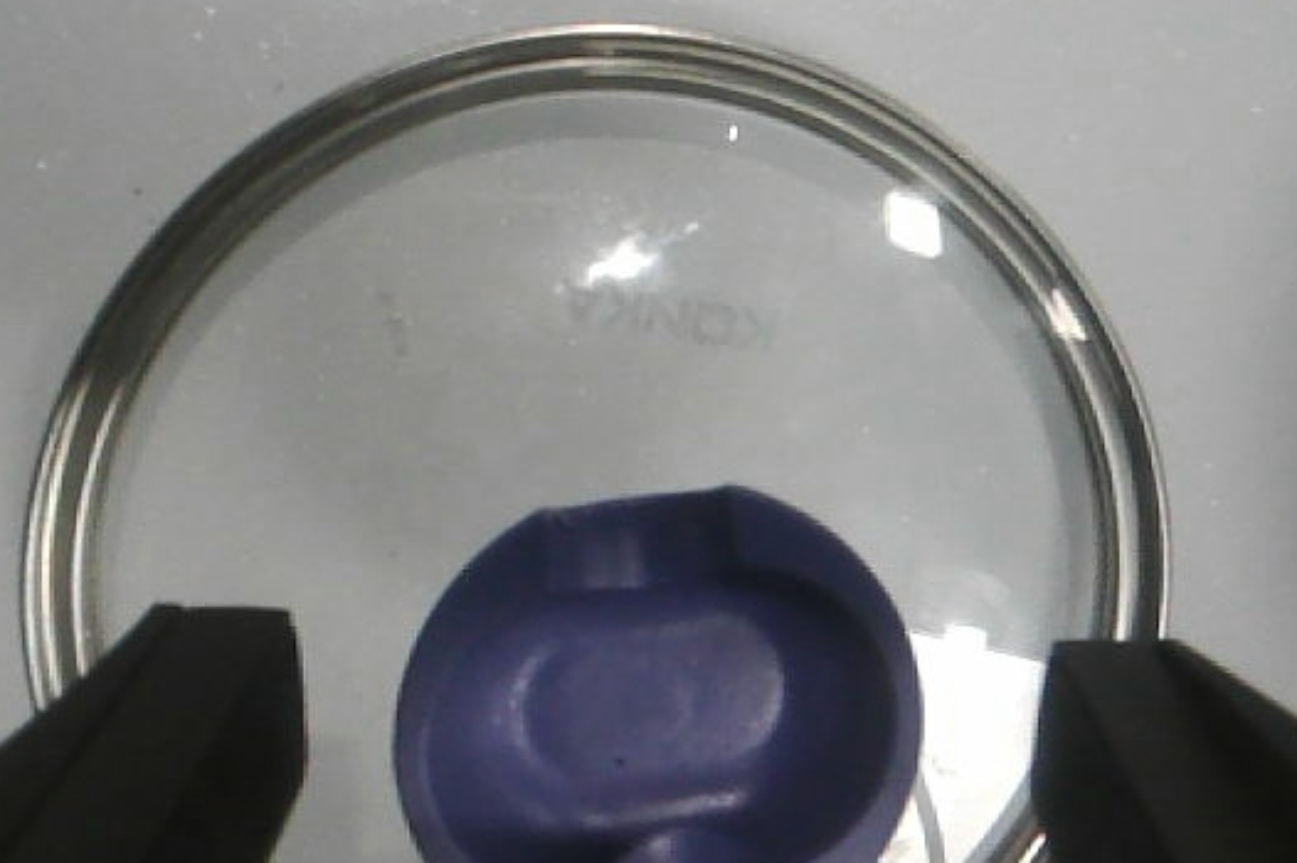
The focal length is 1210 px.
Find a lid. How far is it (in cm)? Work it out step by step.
Position in the image: (560, 267)
Opposite edges: (28, 549), (1162, 549)
Apparent size = 1162 - 28 = 1134 px
Real size ≈ 18.2 cm
Distance from the camera = focal length * real size / apparent size = 1210 * 18.2 / 1134 = 19.4 cm
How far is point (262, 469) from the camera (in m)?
0.19
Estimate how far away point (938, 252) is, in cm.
19.9
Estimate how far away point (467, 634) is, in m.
0.14
